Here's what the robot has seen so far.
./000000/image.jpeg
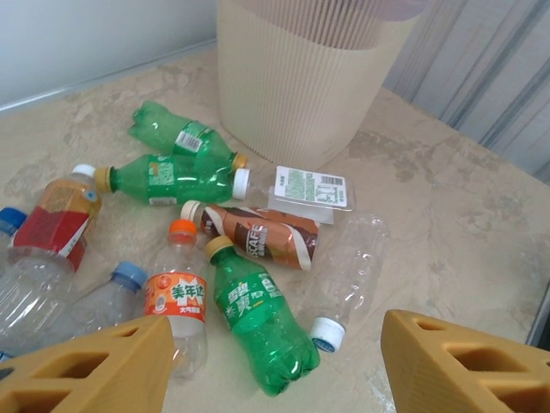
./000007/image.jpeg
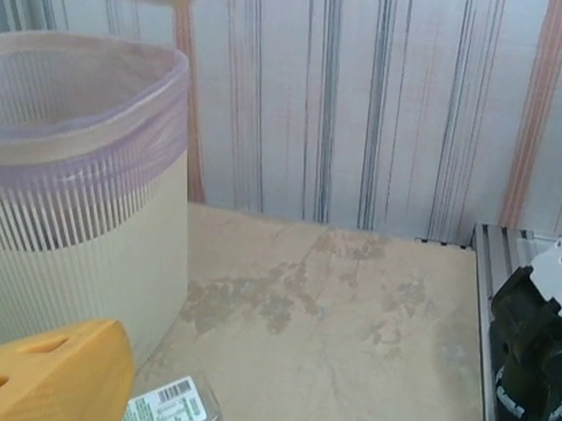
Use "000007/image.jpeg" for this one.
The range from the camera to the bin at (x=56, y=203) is 385 mm.
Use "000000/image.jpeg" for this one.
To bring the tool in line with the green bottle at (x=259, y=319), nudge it left.
